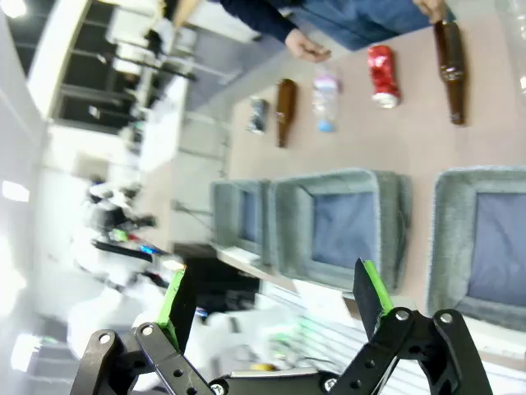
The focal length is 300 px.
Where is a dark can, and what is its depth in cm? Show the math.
Location: (256, 115)
Edges: (258, 133), (260, 99)
Apparent size = √((260 - 258)² + (133 - 99)²) = 34 px
Actual size ≈ 11.1 cm
Distance = focal length · actual size / apparent size = 300 · 11.1 / 34 = 97.9 cm
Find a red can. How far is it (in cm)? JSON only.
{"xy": [382, 76], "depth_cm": 51.9}
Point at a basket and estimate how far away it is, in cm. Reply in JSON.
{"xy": [448, 239], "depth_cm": 38.9}
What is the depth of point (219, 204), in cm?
96.9
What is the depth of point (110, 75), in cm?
442.3
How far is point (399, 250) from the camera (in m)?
0.49
